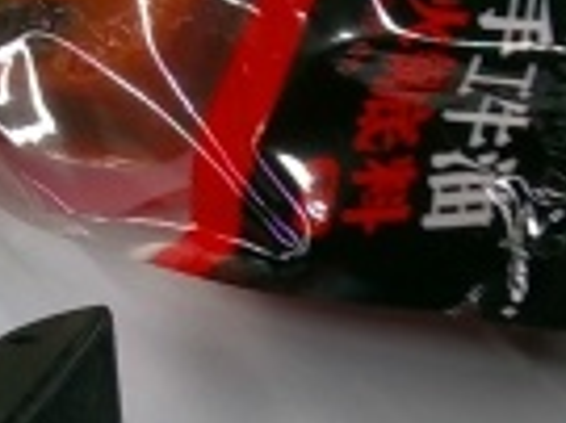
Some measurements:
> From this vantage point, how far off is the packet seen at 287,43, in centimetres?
14.2
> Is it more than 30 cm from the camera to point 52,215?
No
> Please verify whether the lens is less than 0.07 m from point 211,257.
No
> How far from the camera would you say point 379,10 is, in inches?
5.6
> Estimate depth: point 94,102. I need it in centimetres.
14.4
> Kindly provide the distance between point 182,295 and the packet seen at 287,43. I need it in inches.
1.6
